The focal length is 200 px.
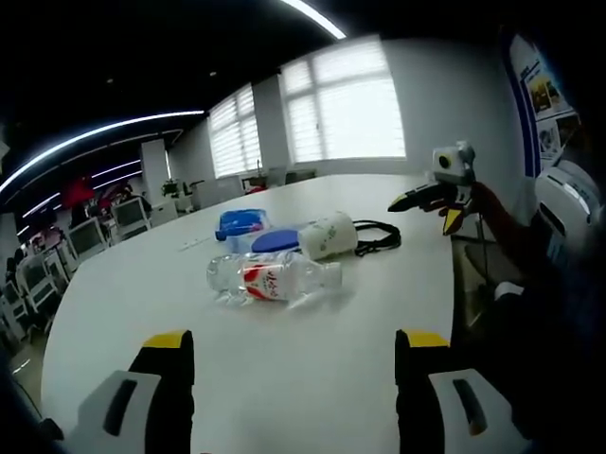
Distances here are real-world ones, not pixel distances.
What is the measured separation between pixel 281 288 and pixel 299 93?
3148 mm

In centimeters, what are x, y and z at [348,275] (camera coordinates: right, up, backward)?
(7.1, -5.2, -28.0)

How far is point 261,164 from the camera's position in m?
3.319

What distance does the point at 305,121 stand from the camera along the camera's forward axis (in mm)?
2578

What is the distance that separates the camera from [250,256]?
25.0cm

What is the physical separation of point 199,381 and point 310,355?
0.111m

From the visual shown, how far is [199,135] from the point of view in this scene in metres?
4.170

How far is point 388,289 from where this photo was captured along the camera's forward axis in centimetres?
23.4

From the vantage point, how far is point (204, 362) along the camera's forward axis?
6.23 inches

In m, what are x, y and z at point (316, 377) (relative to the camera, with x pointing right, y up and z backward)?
(0.014, -0.117, -0.140)

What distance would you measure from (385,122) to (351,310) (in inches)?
96.30

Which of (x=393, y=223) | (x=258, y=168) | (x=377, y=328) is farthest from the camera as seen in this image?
(x=258, y=168)

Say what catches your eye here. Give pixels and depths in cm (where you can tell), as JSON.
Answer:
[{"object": "coiled black cable", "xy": [376, 235]}, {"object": "clear water bottle", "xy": [272, 277]}, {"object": "white table", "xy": [283, 368], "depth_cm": 15.3}, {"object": "tipped paper cup", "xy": [329, 235], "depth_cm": 30.9}]

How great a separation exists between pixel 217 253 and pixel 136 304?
0.215 metres

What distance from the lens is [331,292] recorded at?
0.249 m

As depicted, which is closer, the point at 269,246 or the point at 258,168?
the point at 269,246

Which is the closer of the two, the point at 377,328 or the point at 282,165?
the point at 377,328

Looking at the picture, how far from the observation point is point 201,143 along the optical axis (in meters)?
4.202
